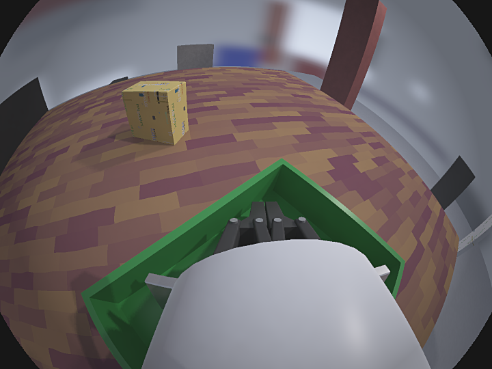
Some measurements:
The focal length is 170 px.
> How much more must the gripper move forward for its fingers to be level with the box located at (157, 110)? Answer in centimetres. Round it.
6 centimetres more.
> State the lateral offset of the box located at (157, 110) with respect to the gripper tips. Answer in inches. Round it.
For the box located at (157, 110): 5 inches to the left.
